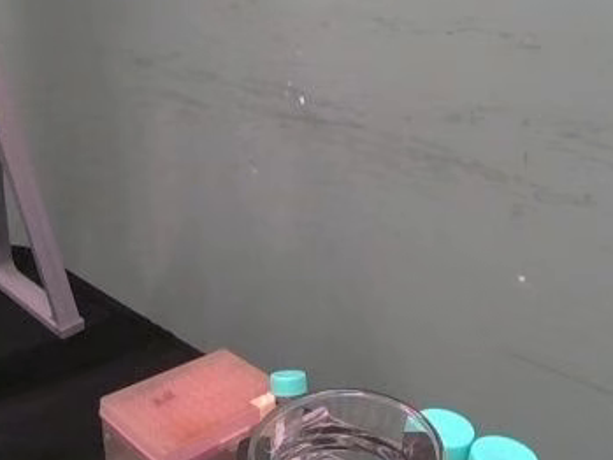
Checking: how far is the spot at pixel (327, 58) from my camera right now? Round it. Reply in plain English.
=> The distance between the lens and the spot at pixel (327, 58) is 0.83 metres.
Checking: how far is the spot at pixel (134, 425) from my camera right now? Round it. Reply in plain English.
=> The distance between the lens and the spot at pixel (134, 425) is 0.47 metres.
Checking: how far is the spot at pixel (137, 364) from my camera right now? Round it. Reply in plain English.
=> The distance between the lens and the spot at pixel (137, 364) is 0.63 metres.
